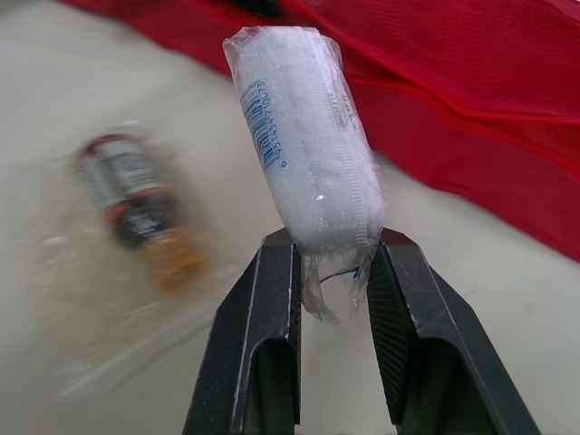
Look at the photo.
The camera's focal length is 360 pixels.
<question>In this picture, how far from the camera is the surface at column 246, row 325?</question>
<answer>Maybe 2.4 inches.</answer>
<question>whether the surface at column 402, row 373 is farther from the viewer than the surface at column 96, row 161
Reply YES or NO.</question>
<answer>NO</answer>
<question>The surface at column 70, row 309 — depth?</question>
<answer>Maybe 4.8 inches.</answer>
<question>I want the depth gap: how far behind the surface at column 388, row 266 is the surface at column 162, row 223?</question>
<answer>Close to 2.0 inches.</answer>
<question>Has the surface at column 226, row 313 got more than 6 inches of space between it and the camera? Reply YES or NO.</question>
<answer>NO</answer>
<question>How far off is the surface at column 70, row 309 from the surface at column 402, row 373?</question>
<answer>Approximately 4.5 inches.</answer>
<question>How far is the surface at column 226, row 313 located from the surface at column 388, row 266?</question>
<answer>Approximately 1.3 inches.</answer>
